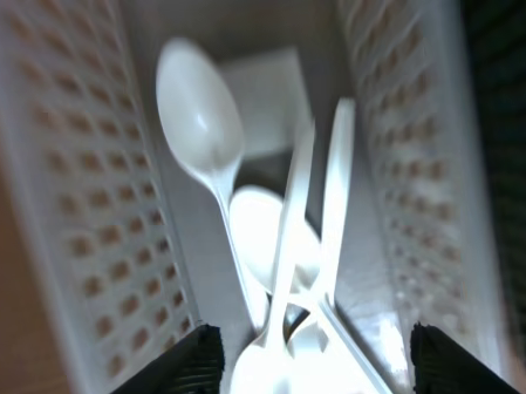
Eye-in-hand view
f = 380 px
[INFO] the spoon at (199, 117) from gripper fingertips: 13 centimeters
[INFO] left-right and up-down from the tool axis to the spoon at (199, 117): left by 6 centimeters, then up by 3 centimeters
